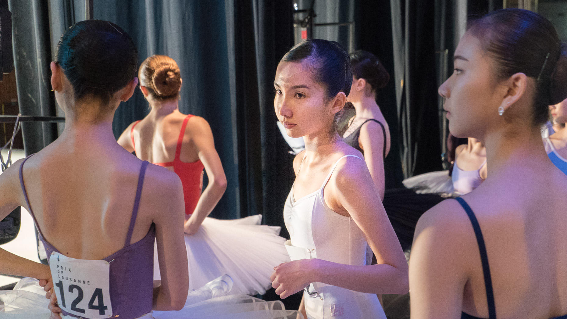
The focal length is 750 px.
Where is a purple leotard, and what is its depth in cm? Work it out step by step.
Pixel: (122, 265)
Endpoints: (29, 157), (149, 311)
Apparent size = √((149 - 29)² + (311 - 157)²) = 195 px
Physical size ≈ 41.4 cm
Depth = focal length · physical size / apparent size = 750 · 41.4 / 195 = 159.2 cm
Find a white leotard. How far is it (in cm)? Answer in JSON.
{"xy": [333, 249], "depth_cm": 167.5}
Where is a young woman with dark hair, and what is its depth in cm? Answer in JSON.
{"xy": [332, 212], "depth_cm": 165.3}
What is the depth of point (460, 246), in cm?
113.8
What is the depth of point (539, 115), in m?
1.219
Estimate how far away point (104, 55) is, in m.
1.502
